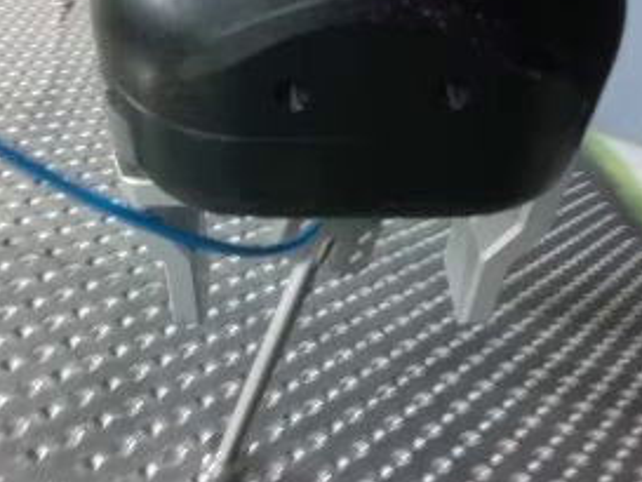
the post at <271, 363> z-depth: 9.8 in
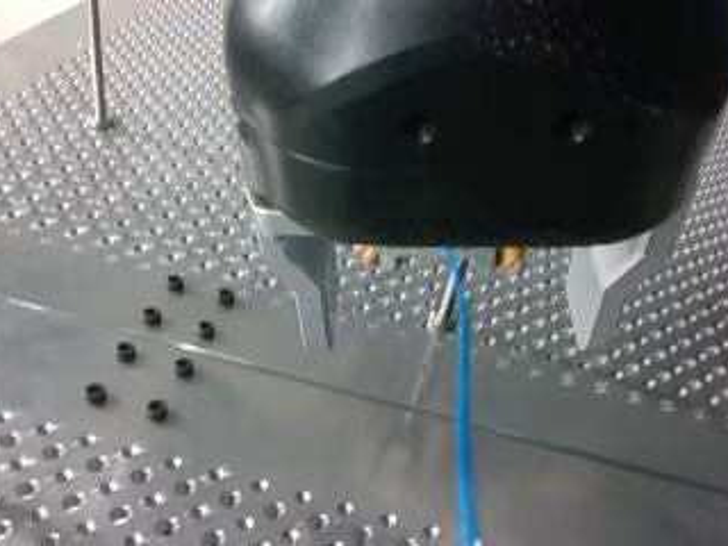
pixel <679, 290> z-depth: 19.7 in
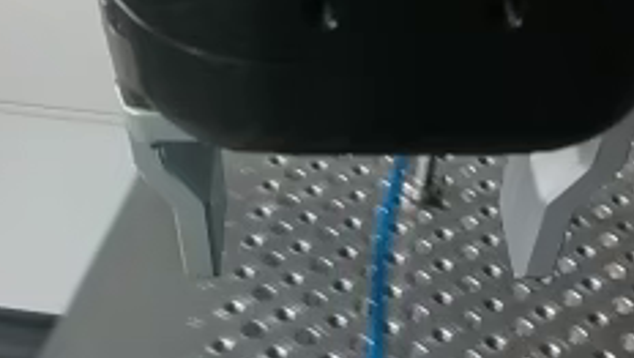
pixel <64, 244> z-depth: 52.8 in
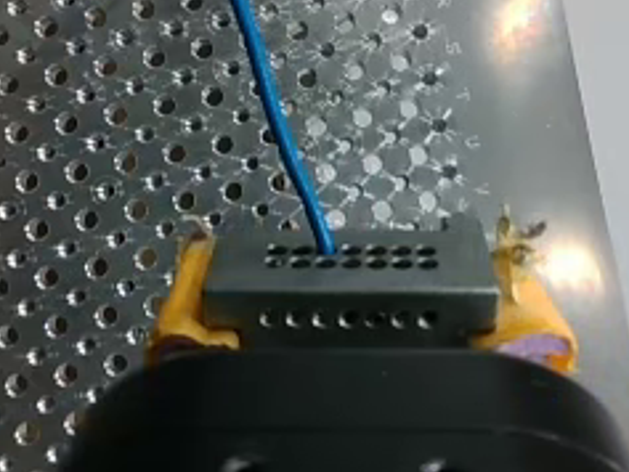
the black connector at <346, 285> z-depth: 4.4 in
